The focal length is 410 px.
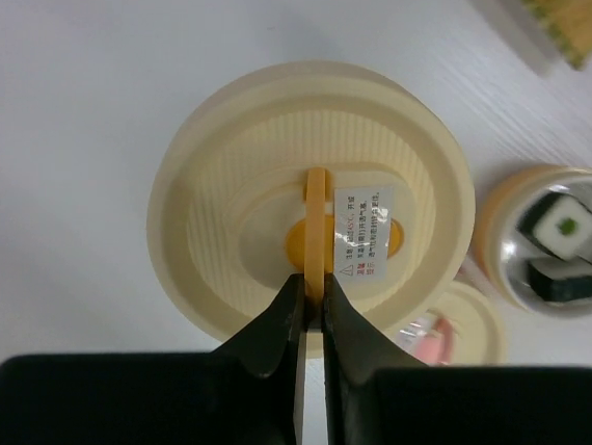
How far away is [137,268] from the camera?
0.372 meters

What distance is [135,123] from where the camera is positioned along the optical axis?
34.2cm

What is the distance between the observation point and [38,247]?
14.86 inches

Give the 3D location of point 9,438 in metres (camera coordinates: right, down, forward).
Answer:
(-0.022, 0.016, 0.031)

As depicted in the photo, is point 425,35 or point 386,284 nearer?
point 386,284

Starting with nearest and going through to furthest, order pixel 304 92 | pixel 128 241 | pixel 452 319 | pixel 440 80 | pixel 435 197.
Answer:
pixel 304 92 < pixel 435 197 < pixel 452 319 < pixel 440 80 < pixel 128 241

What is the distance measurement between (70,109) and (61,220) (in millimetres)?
98

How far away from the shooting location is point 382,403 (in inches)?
1.22

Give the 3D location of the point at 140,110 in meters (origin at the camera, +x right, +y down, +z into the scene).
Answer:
(-0.128, -0.092, 0.339)

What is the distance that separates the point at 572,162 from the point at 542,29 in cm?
10.6

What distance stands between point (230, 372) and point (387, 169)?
10.7 cm

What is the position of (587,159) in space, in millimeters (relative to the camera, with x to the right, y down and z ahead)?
(235, -51, 317)

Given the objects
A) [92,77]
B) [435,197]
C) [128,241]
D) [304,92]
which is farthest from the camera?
[128,241]

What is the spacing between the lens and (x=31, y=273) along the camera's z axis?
1.261 ft

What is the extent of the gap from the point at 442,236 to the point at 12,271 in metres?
0.400

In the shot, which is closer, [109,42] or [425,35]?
[425,35]

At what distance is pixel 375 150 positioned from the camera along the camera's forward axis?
0.130 meters

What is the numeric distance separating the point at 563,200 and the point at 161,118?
31.8 centimetres

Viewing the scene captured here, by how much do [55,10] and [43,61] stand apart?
4.1cm

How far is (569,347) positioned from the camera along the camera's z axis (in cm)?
35.6

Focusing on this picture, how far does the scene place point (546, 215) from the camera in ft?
0.955

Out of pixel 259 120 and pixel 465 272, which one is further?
pixel 465 272

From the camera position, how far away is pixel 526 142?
0.318 metres
